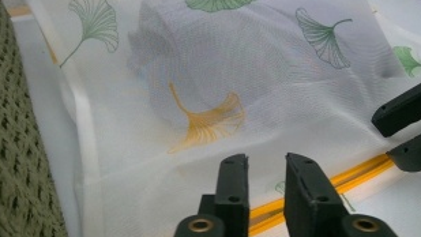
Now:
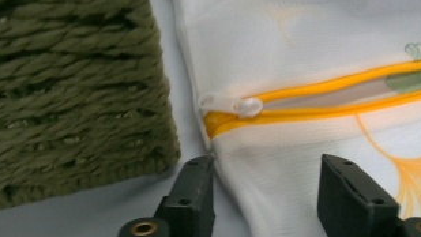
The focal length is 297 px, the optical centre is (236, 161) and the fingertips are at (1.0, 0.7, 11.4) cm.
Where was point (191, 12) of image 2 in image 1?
[93, 175]
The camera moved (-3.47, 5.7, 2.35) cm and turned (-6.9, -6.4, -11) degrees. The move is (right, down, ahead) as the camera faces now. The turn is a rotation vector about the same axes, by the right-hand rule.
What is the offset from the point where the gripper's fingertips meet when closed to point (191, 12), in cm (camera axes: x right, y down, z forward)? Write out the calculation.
Match in image 1: (93, 175)
Lens distortion: small
Corrected for the turn = (93, 175) rotated by (6.9, 6.4, 11) degrees = (134, 116)
Parallax in y = 116 - 12 = 104 px
Pixels from centre = 116 - 161 = -45 px
Depth = (focal length * move down - pixels from centre * move ahead) / parallax = (297 * 5.7 - (-45) * 2.35) / 104 = (1692.9 - (-105.75)) / 104 = 1798.65 / 104 = 17.3 cm
Right of the camera = (x - centre x) * depth / focal length = (191 - 236) * 17.3 / 297 = -2.6 cm
Down from the camera = (y - centre y) * depth / focal length = (12 - 161) * 17.3 / 297 = -8.7 cm
From the fingertips = (right, down, depth) - fingertips = (-2.6, -8.7, 17.3) - (1.0, 0.7, 11.4) = (-3.6, -9.4, 5.9) cm
Would the fingertips close on that exact spot? no
